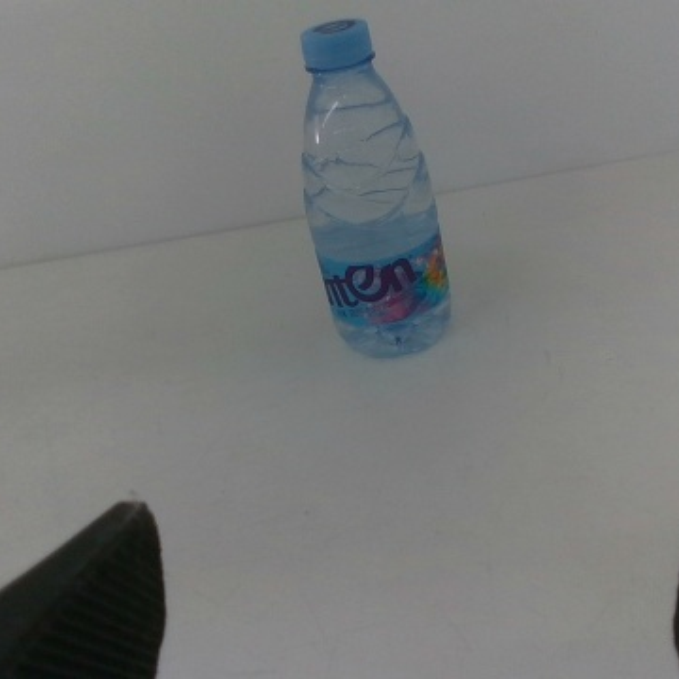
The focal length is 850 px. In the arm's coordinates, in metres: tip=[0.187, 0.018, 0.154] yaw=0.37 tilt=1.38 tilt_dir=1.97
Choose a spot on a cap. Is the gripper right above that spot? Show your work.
Cap: pixel (334, 44)
Where the gripper would land: below the picture
Gap right in the picture: about -0.025 m
Gap up in the picture: about 0.306 m
Picture right, in the arm's axes = (cos(yaw), sin(yaw)) = (cos(0.37), sin(0.37)) = (0.932, 0.362)
Picture up, in the arm's axes = (-sin(yaw), cos(yaw)) = (-0.362, 0.932)
Move = gap right * picture right + gap up * picture up = -0.025 * (0.932, 0.362) + 0.306 * (-0.362, 0.932) = (-0.134, 0.276) m
Goal = tip + move = (0.187, 0.018) + (-0.134, 0.276) = (0.053, 0.294) m
Length of the move = sqrt((-0.134)^2 + 0.276^2) = 0.307 m
Lined up (within 0.02 m)? 0.307 >= 0.02, so no
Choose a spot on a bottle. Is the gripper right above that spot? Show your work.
Bottle: pixel (368, 197)
Where the gripper would land: below the picture
Gap right in the picture: about -0.021 m
Gap up in the picture: about 0.299 m
Picture right, in the arm's axes = (cos(yaw), sin(yaw)) = (cos(0.37), sin(0.37)) = (0.932, 0.362)
Picture up, in the arm's axes = (-sin(yaw), cos(yaw)) = (-0.362, 0.932)
Move = gap right * picture right + gap up * picture up = -0.021 * (0.932, 0.362) + 0.299 * (-0.362, 0.932) = (-0.128, 0.271) m
Goal = tip + move = (0.187, 0.018) + (-0.128, 0.271) = (0.059, 0.289) m
Length of the move = sqrt((-0.128)^2 + 0.271^2) = 0.300 m
Lined up (within 0.02 m)? 0.300 >= 0.02, so no
